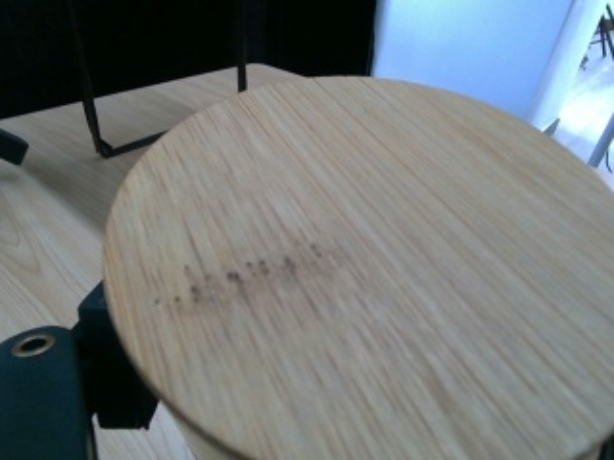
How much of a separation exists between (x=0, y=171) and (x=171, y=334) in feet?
1.43

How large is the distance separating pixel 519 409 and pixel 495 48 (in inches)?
74.05

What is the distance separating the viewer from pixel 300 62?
1.67 m

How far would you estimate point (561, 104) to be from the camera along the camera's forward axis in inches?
86.16

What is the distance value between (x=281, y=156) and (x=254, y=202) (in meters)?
0.01

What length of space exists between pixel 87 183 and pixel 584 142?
2.48 m

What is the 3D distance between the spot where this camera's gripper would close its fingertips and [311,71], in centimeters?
174.1

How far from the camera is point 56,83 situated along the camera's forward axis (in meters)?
1.17

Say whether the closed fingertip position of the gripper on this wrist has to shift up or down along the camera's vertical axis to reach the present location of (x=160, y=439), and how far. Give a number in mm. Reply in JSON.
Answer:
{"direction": "down", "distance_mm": 94}

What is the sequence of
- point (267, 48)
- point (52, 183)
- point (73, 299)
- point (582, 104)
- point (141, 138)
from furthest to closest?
1. point (582, 104)
2. point (267, 48)
3. point (141, 138)
4. point (52, 183)
5. point (73, 299)

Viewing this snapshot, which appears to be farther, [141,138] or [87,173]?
[141,138]

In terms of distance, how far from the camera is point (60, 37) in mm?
1124

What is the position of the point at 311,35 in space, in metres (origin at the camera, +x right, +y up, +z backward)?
(0.017, 0.763, -1.629)

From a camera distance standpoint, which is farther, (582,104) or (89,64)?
(582,104)

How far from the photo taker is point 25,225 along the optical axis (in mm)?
321

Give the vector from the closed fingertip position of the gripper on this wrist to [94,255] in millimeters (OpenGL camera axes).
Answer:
(-160, -13, -185)

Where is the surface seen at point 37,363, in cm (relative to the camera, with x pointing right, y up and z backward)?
(-4.3, -2.2, -6.5)

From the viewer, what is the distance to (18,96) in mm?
1110

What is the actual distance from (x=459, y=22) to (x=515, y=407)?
190.5cm

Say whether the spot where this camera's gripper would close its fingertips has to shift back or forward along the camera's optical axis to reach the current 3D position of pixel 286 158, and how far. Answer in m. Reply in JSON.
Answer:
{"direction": "back", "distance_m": 0.036}

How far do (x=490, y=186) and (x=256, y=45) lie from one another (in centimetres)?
164.1

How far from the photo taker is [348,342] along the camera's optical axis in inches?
2.04

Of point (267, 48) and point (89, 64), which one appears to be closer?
point (89, 64)

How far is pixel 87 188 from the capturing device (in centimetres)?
36.9

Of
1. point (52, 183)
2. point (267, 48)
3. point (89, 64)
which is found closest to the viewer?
point (52, 183)

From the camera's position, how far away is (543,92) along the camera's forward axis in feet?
5.58

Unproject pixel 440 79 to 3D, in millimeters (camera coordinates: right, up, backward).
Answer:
(572, 649, -1811)
